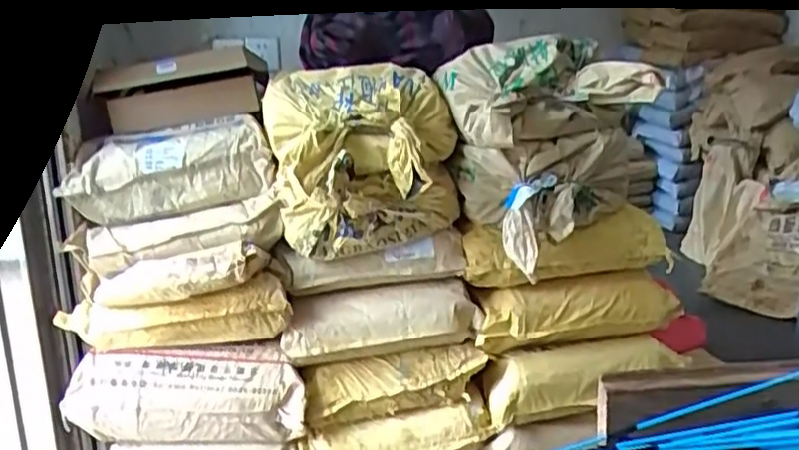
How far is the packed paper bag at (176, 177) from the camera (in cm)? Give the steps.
Edge pixels: (52, 192), (272, 154)
Real size ≈ 44.9 cm
Apparent size = √((272 − 52)² + (192 − 154)²) = 223 px
Focal length ≈ 690 px
Distance = focal length × real size ÷ apparent size = 690 × 44.9 ÷ 223 = 138.9 cm
